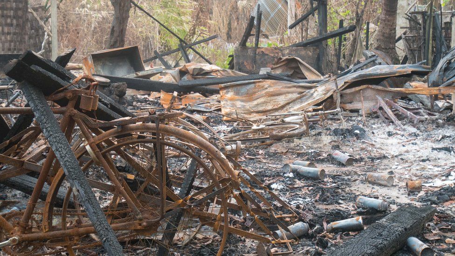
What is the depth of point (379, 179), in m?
5.398
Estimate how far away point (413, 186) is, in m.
5.107
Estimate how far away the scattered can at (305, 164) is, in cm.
602.3
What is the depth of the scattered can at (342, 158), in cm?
634.4
